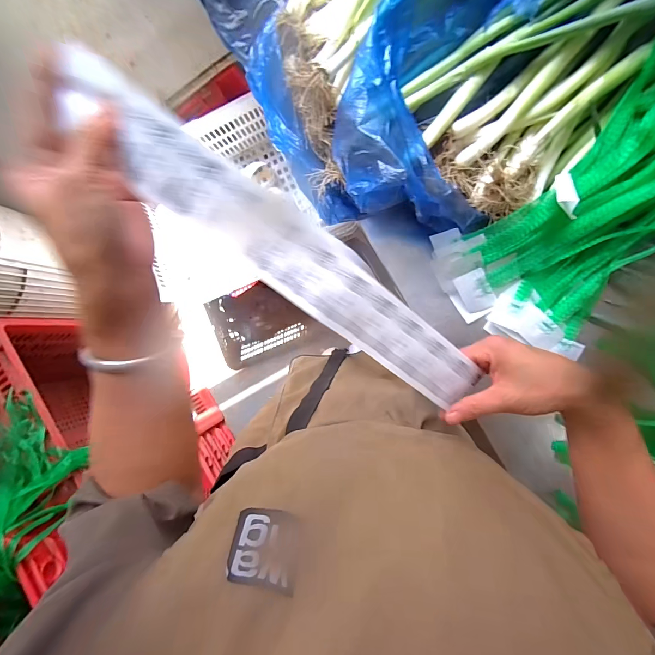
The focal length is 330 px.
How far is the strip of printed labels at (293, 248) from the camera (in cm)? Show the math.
Edges: (59, 81), (466, 393)
Actual size ≈ 39.2 cm
Size in pixels = √((466 − 59)² + (393 − 81)²) = 513 px
Depth = focal length × actual size ÷ size in pixels = 330 × 39.2 ÷ 513 = 25.2 cm
